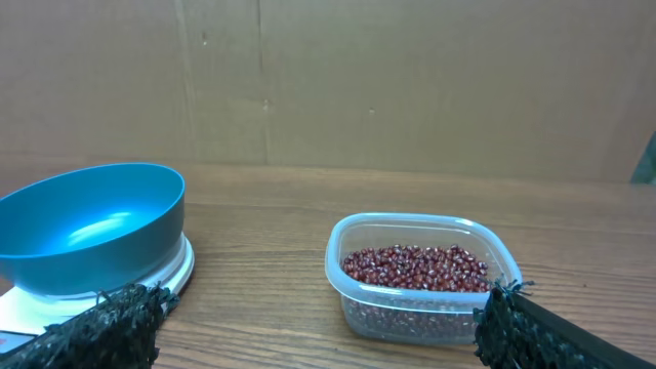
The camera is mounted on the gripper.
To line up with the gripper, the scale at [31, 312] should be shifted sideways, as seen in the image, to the right.
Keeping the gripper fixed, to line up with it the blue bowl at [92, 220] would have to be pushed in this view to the right.
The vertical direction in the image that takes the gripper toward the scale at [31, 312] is down.
